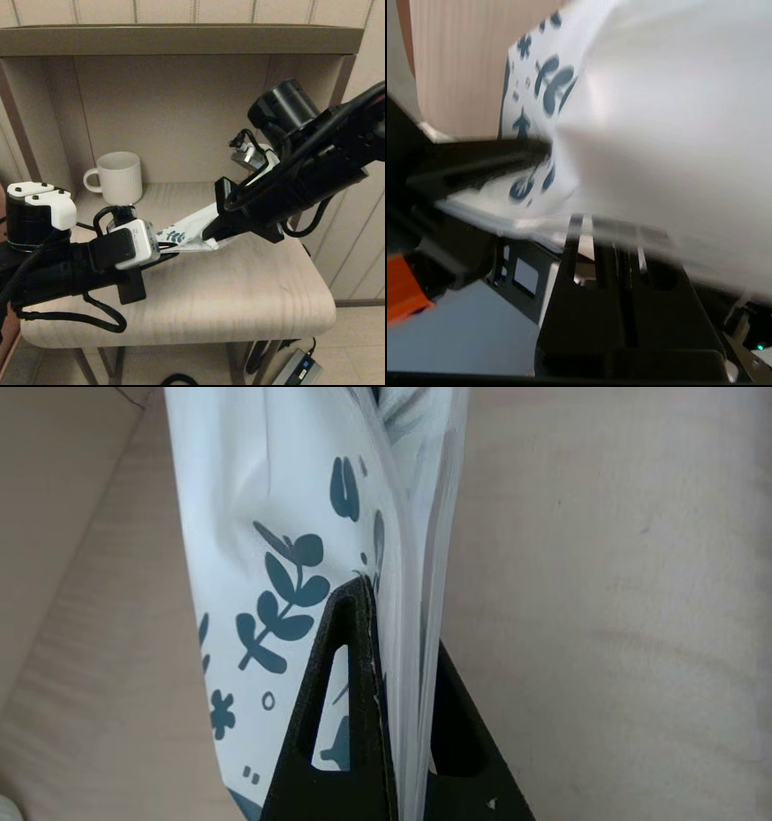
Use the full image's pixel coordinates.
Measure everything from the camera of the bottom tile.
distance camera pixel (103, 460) About 37.1 cm.
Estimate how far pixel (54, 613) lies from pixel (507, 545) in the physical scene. About 28.7 cm.
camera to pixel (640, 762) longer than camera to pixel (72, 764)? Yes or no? No.
